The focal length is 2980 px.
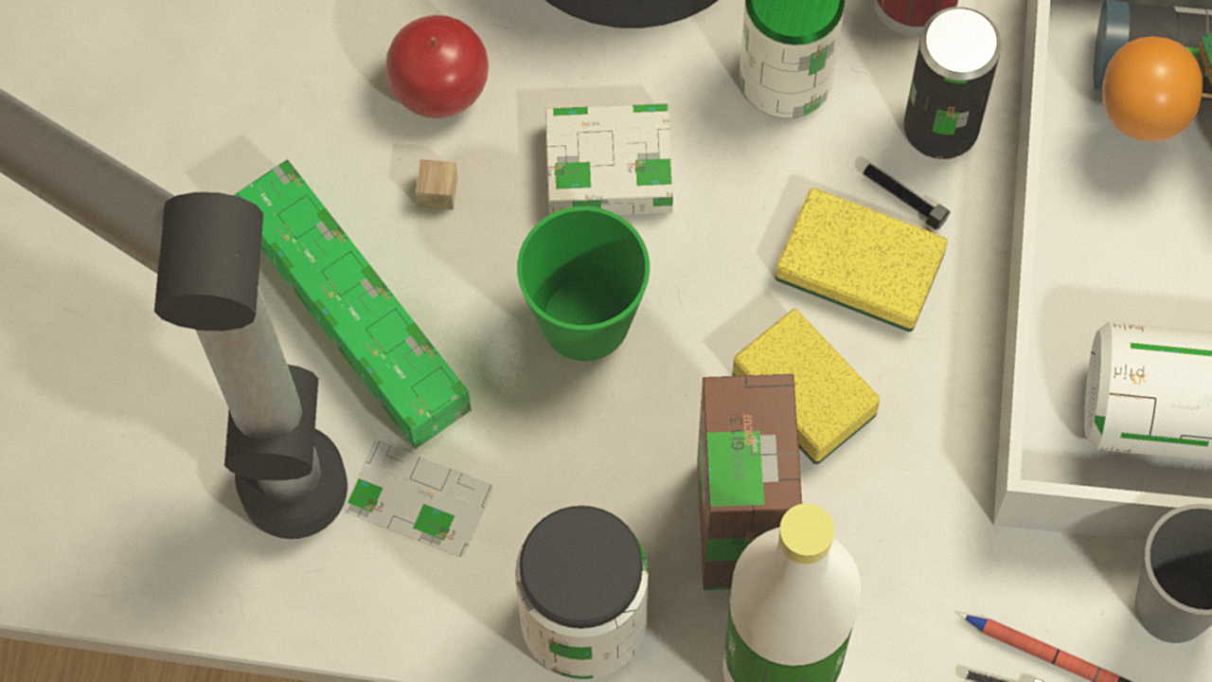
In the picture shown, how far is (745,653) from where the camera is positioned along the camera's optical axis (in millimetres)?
1801

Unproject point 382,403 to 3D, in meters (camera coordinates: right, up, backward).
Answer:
(-0.150, -0.042, -1.990)

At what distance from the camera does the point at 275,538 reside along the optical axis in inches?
77.39

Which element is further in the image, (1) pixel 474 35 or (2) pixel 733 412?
(1) pixel 474 35

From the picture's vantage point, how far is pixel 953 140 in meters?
2.03

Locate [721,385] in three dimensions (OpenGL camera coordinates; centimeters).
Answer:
(7.1, -2.7, -182.2)

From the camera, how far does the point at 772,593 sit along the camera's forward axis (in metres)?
1.72

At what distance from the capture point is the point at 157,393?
200.3 centimetres

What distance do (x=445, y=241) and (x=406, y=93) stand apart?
0.10 meters

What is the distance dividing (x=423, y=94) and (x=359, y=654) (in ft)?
1.26

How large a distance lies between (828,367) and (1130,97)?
0.876ft

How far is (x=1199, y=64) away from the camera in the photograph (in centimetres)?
202.0

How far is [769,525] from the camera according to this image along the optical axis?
5.976 feet

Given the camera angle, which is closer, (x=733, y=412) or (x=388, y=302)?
(x=733, y=412)

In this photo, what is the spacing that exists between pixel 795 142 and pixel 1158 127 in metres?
0.25

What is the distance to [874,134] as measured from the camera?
2.07 meters
